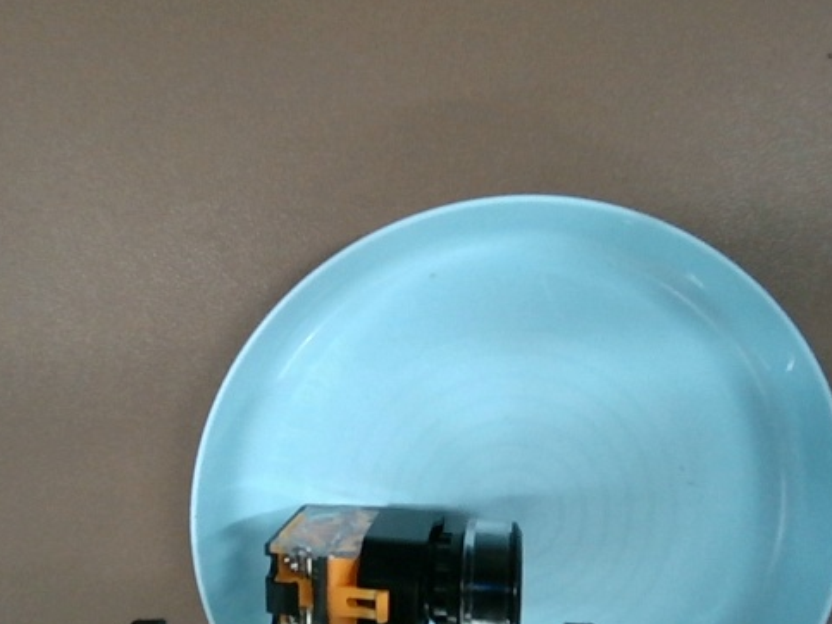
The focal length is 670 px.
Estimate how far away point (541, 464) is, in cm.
20.1
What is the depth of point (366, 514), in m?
0.196
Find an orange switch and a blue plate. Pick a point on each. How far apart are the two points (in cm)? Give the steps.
Orange switch: at (367, 583), depth ≈ 17.0 cm
Blue plate: at (626, 383), depth ≈ 19.5 cm
Gap across the image ≈ 9.0 cm
Depth gap = 19.5 − 17.0 = 2.5 cm
Straight-line distance = √(gap across the image² + depth gap²) = √(9.0² + 2.5²) = 9.3 cm
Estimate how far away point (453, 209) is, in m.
0.175
